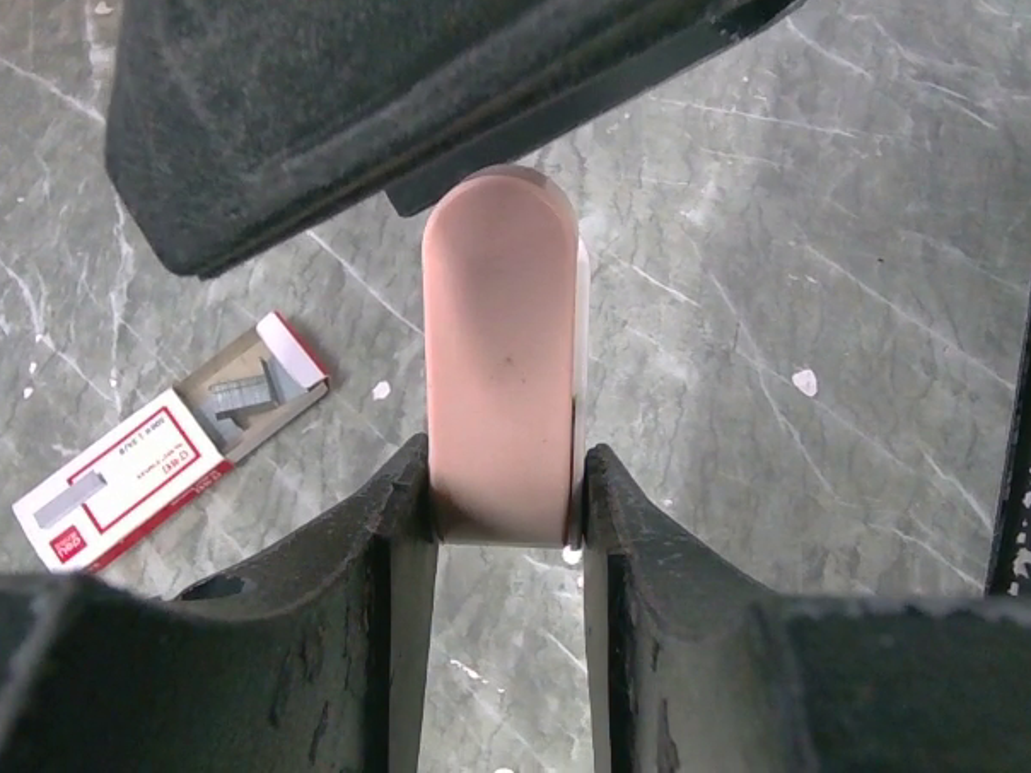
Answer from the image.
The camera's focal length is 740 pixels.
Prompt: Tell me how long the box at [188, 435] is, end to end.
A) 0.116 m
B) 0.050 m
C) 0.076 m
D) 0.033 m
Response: A

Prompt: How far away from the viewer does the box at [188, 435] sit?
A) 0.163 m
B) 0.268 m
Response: B

